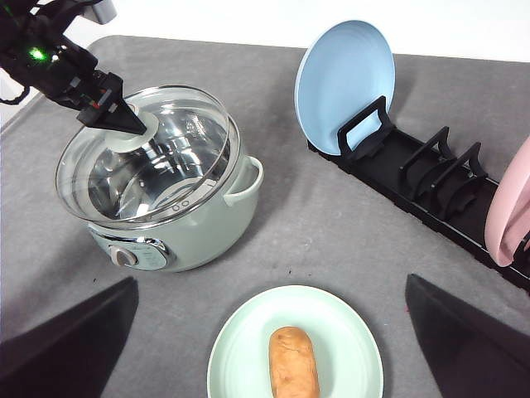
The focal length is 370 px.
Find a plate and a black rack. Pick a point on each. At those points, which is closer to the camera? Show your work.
Plate: pixel (346, 70), depth ≈ 58.7 cm
Black rack: pixel (440, 186), depth ≈ 52.9 cm
Comparison: 52.9 < 58.7
Answer: black rack
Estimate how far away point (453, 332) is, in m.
0.088
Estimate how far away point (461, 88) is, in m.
0.682
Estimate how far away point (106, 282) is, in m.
0.568
